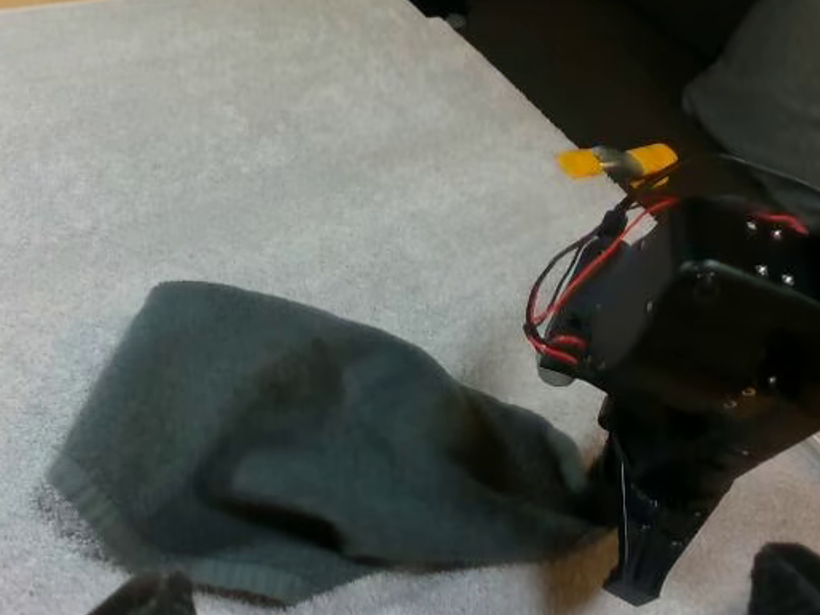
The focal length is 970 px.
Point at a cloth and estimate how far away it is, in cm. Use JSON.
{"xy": [264, 444], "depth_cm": 48.9}
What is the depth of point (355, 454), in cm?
50.2
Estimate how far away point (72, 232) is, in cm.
56.6
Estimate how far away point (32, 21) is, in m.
0.677
